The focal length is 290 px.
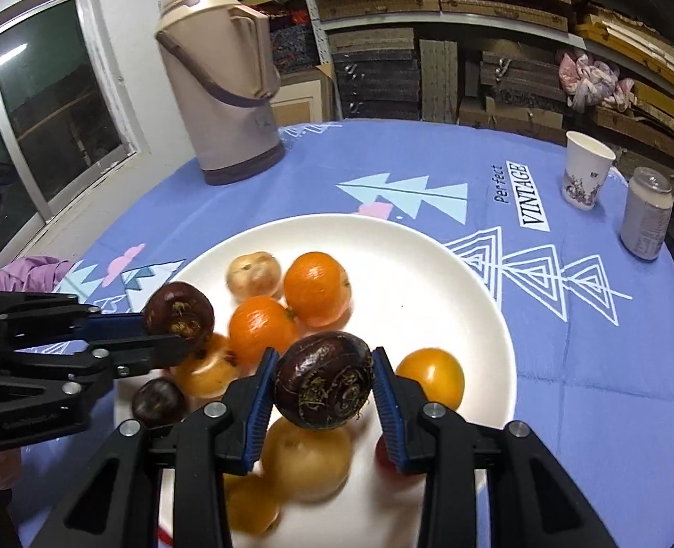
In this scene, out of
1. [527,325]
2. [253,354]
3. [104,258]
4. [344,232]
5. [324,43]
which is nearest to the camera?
[253,354]

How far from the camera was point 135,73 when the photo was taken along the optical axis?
2.837 ft

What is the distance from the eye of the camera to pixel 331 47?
104.0 cm

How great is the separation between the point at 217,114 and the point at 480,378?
0.45 metres

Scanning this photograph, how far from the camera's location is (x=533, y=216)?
0.26 m

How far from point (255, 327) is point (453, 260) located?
135 mm

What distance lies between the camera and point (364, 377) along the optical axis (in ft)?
0.33

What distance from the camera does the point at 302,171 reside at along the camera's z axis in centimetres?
40.8

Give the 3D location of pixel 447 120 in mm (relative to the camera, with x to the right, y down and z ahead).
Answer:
(497, -685, 1096)

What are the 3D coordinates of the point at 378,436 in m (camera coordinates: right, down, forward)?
(0.024, 0.089, 0.141)

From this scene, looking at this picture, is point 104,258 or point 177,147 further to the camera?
point 177,147

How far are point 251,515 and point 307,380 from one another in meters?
0.07

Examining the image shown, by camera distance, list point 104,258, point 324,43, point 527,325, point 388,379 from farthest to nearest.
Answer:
point 324,43
point 104,258
point 527,325
point 388,379

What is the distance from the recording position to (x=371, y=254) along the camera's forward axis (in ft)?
0.75

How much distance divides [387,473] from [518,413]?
8.8cm

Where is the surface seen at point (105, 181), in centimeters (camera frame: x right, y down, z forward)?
(-103.6, -43.2, 94.7)

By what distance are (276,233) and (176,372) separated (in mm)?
143

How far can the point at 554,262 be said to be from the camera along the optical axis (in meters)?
0.21

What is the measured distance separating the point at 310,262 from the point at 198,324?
0.08 metres

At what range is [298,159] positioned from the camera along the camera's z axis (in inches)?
17.56

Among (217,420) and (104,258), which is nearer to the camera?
(217,420)

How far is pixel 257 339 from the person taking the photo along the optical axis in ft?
0.51

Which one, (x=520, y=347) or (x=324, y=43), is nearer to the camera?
(x=520, y=347)
